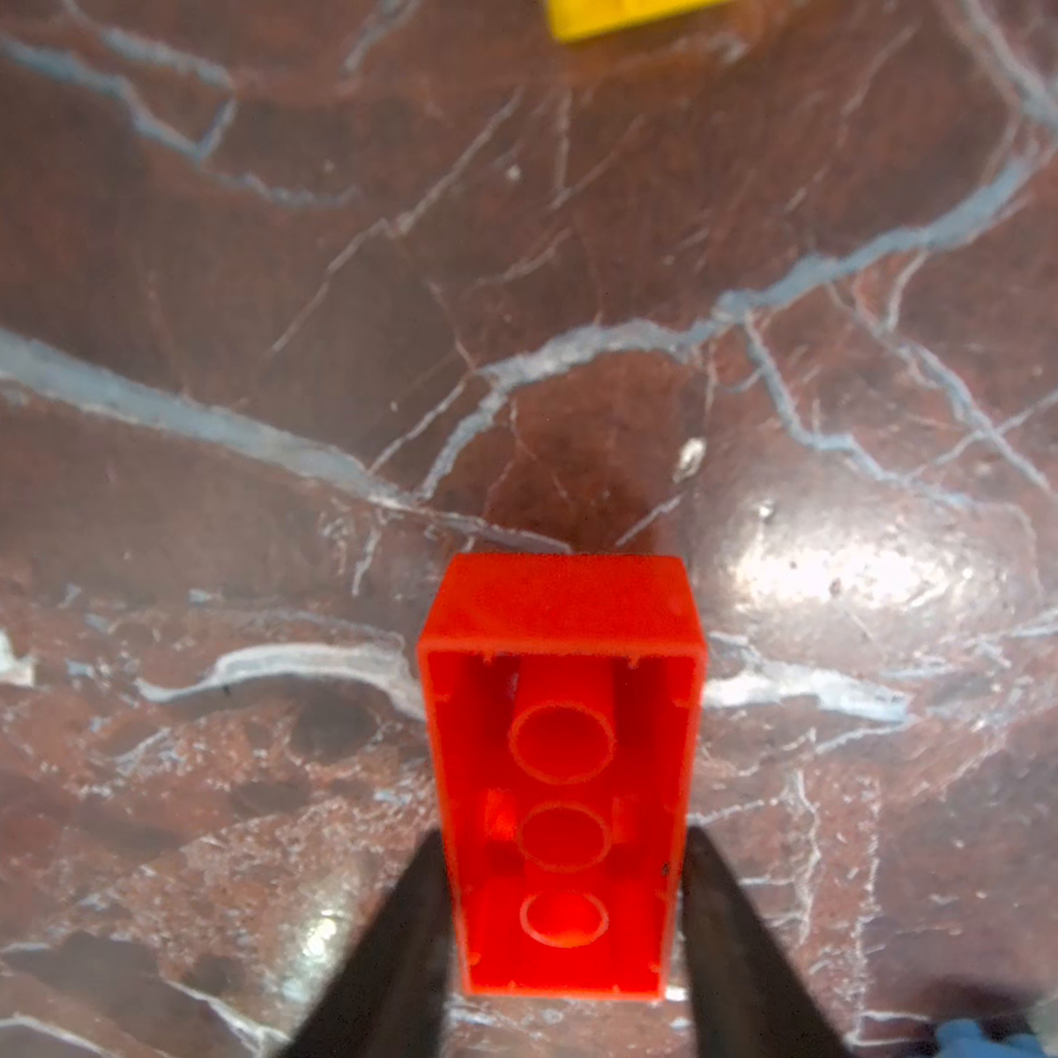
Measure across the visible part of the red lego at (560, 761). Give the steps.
True span ≈ 6.3 cm
Edges: (557, 996), (563, 556)
Span in pixels = √((563 - 557)² + (996 - 556)²) = 440 px
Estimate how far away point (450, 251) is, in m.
0.070
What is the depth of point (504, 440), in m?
0.079
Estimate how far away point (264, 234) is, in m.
0.070
